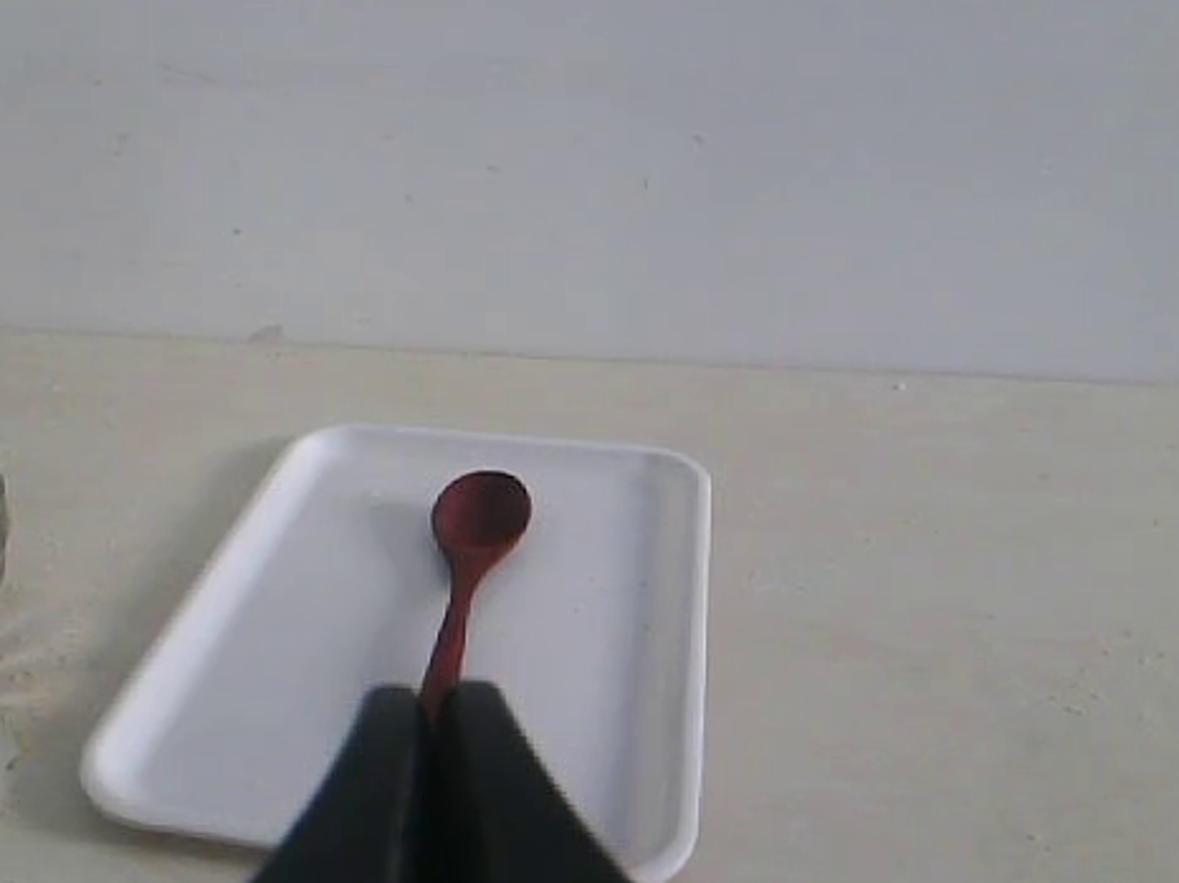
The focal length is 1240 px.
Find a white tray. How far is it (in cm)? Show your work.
Position in the image: (320, 600)
Opposite edges: (176, 618), (705, 674)
Span in the image = sqrt((705 - 176)^2 + (674 - 618)^2) = 532 px
Real span ≈ 19.7 cm
Depth = focal length * real span / span in the image = 1240 * 19.7 / 532 = 45.9 cm
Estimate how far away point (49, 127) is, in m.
0.678
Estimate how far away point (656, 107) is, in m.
0.620
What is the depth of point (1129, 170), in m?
0.598
